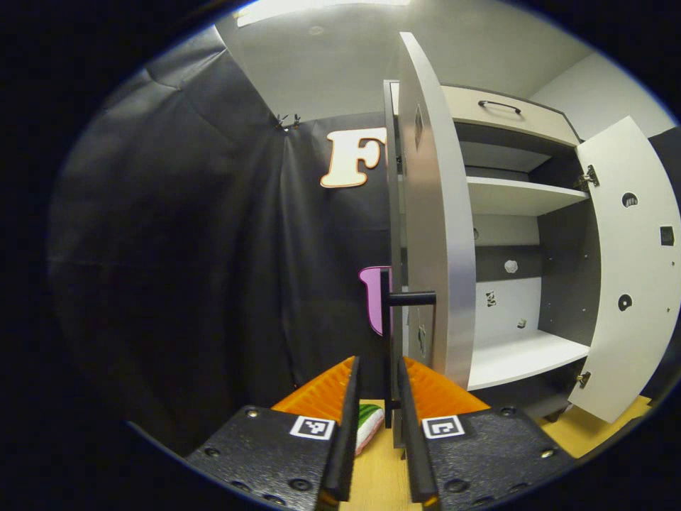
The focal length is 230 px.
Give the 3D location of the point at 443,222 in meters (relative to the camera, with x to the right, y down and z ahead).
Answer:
(0.053, -0.020, 0.108)

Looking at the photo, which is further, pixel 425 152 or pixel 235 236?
pixel 235 236

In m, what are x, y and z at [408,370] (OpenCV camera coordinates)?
(0.037, 0.077, 0.113)

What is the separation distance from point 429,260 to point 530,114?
0.523 meters

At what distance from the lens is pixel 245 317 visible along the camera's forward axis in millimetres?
716

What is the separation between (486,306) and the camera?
540 mm

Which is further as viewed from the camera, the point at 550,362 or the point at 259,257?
the point at 259,257

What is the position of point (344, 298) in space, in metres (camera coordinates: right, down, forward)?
(0.012, 0.187, 0.860)

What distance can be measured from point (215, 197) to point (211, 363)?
1.951 ft

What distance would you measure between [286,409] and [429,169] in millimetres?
173

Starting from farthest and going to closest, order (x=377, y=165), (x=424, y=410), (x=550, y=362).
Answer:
1. (x=377, y=165)
2. (x=550, y=362)
3. (x=424, y=410)

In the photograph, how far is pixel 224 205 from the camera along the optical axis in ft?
2.256

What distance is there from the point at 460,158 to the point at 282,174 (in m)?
0.905

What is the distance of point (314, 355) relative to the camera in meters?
0.892

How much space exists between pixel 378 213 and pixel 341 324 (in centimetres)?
50.9

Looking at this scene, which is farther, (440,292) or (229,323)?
(229,323)

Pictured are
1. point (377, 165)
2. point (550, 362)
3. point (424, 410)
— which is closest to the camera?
point (424, 410)

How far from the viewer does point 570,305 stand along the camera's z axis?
0.347m

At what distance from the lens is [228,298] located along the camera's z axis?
67.7 cm

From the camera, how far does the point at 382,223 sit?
32.46 inches

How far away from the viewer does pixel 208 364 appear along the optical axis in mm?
545

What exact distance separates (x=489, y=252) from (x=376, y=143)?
2.095 ft

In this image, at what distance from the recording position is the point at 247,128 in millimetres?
723
